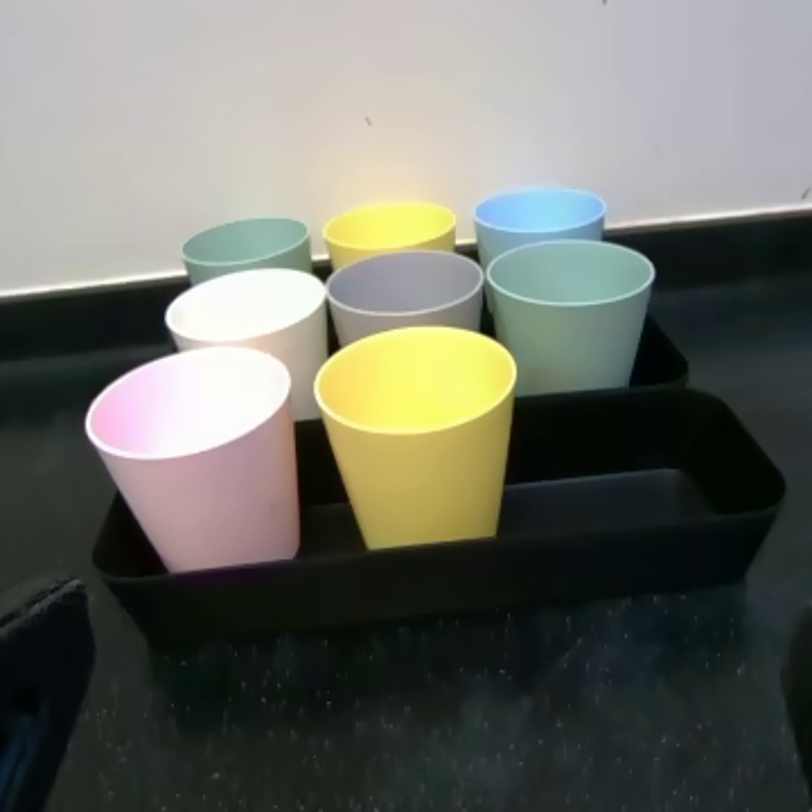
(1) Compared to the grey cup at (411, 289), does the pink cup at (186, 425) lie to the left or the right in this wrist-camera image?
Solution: left
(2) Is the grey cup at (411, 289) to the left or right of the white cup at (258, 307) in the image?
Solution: right
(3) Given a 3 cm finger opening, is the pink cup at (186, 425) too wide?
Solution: Yes
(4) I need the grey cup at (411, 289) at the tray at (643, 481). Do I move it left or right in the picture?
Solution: right
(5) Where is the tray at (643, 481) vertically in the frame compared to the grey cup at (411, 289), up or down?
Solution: down
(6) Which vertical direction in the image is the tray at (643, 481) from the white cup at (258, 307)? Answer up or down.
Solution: down
